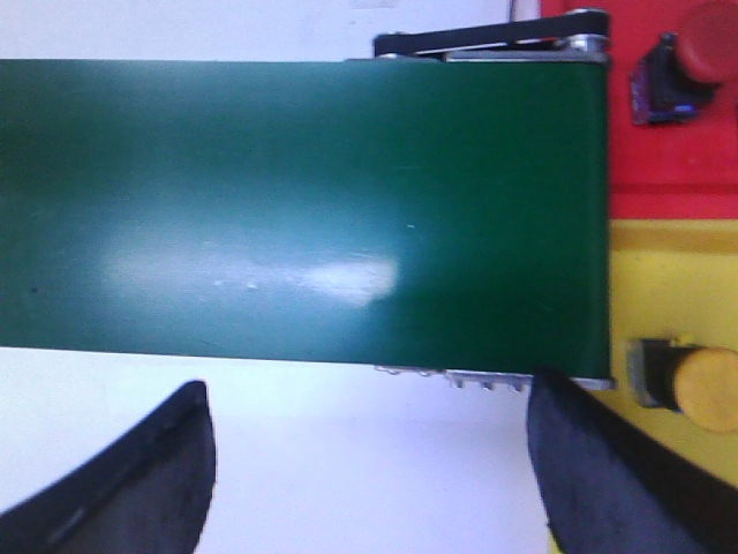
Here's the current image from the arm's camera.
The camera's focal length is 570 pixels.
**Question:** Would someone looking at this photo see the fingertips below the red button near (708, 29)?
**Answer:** Yes.

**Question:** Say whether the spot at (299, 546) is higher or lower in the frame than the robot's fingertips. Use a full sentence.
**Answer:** The spot at (299, 546) is lower in the frame.

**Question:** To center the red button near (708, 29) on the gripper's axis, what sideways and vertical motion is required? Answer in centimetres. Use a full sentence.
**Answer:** The alignment correction needed for the red button near (708, 29) in gripper coordinates is 15.5 cm right and 7.9 cm up.

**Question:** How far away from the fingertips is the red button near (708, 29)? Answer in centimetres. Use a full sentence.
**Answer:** Right now, the red button near (708, 29) is 25.7 cm from the gripper tips.

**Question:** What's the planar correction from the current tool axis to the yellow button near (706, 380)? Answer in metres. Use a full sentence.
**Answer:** The sideways and vertical offset from the gripper's axis to the yellow button near (706, 380) is 0.148 m right and 0.068 m down.

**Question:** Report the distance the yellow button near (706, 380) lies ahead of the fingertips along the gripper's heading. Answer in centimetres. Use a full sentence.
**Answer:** The yellow button near (706, 380) lies ahead of the gripper tips, along the gripper axis, by 12.4 cm.

